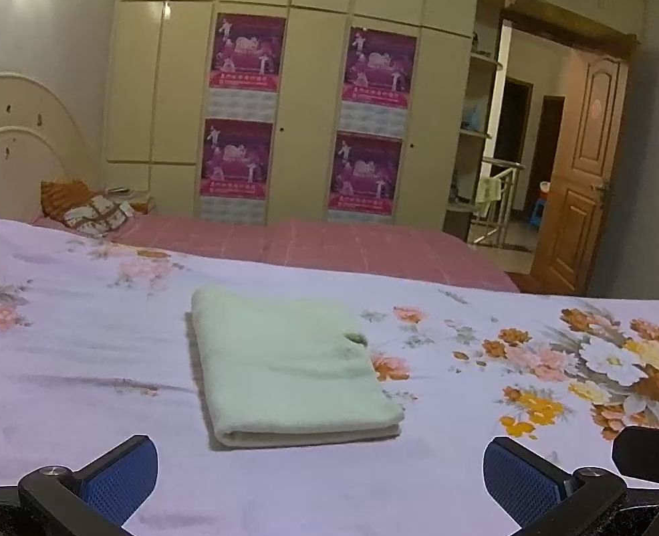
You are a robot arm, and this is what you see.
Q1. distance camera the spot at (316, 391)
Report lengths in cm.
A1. 49.1

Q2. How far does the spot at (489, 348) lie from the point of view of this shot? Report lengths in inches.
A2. 27.2

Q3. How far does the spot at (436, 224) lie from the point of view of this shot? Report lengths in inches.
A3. 120.7

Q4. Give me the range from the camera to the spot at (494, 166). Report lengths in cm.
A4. 537.3

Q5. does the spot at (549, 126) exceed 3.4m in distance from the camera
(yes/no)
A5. Yes.

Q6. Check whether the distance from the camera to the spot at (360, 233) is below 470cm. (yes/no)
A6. Yes.

